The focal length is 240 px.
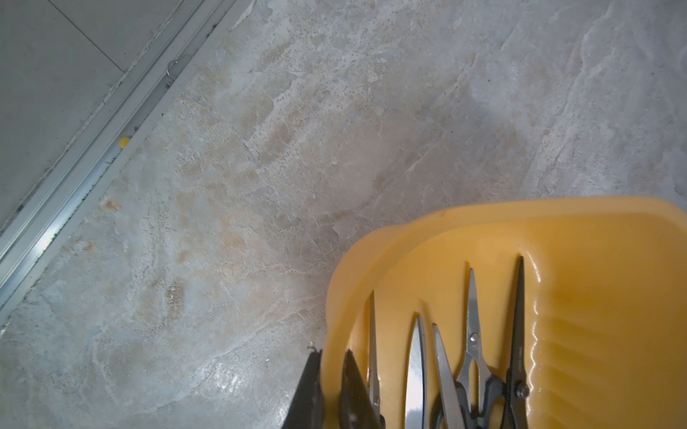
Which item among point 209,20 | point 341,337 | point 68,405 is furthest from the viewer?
point 209,20

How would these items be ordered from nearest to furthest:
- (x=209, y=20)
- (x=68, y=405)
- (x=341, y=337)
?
(x=341, y=337) < (x=68, y=405) < (x=209, y=20)

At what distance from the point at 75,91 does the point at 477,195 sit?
0.300 m

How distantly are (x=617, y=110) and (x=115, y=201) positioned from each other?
1.257 ft

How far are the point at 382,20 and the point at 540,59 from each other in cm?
13.2

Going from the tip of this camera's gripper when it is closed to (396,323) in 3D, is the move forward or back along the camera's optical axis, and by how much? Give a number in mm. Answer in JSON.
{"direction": "forward", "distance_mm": 49}

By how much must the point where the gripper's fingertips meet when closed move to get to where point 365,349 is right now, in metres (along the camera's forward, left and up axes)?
(0.042, -0.018, -0.016)

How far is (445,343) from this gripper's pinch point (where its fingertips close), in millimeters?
90

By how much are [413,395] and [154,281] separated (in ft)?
0.570

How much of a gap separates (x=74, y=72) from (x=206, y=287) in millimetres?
169

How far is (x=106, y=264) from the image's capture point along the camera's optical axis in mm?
151

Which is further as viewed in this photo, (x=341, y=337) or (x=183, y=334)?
(x=183, y=334)

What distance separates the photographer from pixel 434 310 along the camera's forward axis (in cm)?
14.8

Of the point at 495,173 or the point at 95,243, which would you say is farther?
the point at 495,173

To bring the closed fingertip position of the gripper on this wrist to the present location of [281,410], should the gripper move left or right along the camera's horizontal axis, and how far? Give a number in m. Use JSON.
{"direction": "left", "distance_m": 0.034}

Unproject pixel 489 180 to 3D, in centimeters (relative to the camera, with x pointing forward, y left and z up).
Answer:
(18.2, -11.8, 3.2)

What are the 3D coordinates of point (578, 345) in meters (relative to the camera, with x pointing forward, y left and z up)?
(0.151, -0.154, -0.071)

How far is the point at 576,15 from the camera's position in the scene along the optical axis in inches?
7.90

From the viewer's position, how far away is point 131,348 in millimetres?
149

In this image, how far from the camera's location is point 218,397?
15.2cm

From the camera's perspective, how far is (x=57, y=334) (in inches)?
5.70

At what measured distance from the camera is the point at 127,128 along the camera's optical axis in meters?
0.166

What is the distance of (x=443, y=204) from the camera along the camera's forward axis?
0.582 ft

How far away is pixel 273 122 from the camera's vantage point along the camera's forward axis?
169 mm

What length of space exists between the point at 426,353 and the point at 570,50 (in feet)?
0.834

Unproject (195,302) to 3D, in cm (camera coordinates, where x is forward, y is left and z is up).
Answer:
(15.4, 8.9, -4.7)

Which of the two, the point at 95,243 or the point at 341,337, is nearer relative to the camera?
the point at 341,337
